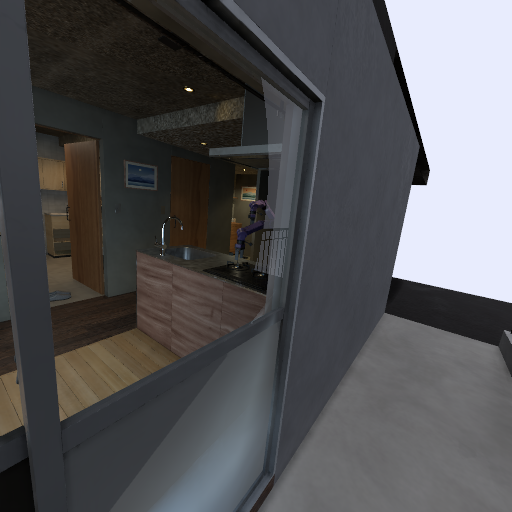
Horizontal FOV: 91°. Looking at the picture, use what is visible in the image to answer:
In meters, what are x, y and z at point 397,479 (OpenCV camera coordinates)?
(0.777, 1.227, 1.375)

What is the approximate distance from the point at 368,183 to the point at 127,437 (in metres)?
1.69

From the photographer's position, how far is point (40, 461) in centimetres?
41.6

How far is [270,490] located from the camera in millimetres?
1260

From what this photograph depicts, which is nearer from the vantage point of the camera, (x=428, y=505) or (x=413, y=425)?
(x=428, y=505)

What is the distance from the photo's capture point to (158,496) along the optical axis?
676 millimetres

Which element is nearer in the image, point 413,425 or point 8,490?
point 8,490

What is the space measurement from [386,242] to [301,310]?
1.93 metres

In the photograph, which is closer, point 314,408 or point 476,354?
point 314,408

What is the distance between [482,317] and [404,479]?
145.37 inches

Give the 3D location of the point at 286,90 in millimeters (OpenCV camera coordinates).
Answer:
(93, -504, 762)

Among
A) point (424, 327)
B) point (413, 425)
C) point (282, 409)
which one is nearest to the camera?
point (282, 409)

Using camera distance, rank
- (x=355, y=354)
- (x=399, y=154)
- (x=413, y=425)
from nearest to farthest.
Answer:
(x=413, y=425) < (x=399, y=154) < (x=355, y=354)

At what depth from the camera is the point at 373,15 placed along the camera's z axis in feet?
3.68

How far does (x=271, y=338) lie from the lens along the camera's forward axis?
1027 millimetres

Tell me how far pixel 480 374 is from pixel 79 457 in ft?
10.62

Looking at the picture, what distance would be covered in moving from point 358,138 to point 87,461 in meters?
1.54

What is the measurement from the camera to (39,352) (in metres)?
0.39

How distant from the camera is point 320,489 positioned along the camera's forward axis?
1.29 metres

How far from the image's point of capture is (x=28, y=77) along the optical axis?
318 millimetres

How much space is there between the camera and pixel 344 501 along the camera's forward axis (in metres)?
1.25

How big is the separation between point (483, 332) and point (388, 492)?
3.12 metres

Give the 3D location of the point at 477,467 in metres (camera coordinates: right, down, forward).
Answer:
(1.313, 1.254, 1.485)
